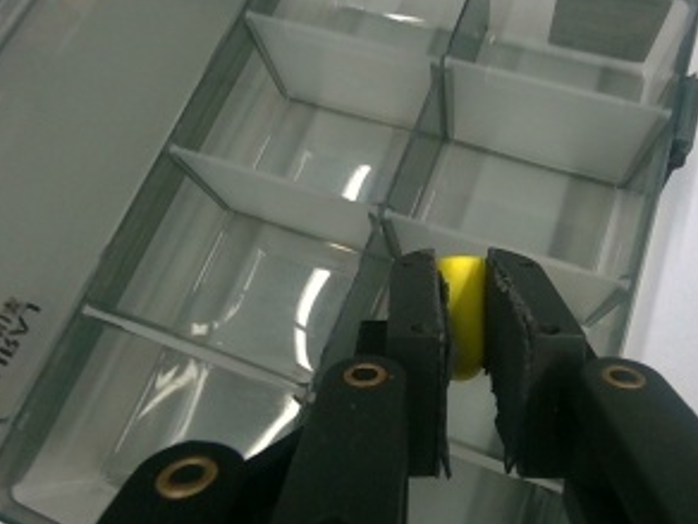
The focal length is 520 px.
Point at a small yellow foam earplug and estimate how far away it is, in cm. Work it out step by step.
Position in the image: (462, 269)
Edges: (461, 257), (461, 379)
Size in pixels = 379 − 257 = 122 px
Real size ≈ 2.1 cm
Distance from the camera = focal length × real size / size in pixels = 520 × 2.1 / 122 = 9.0 cm
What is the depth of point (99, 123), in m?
0.19
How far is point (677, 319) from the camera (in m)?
0.16
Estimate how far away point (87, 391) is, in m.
0.15
